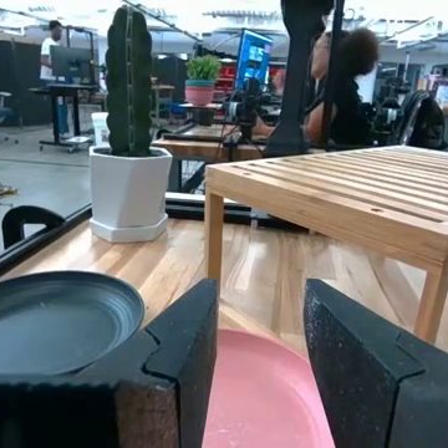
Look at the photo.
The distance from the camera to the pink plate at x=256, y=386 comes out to 35 cm.
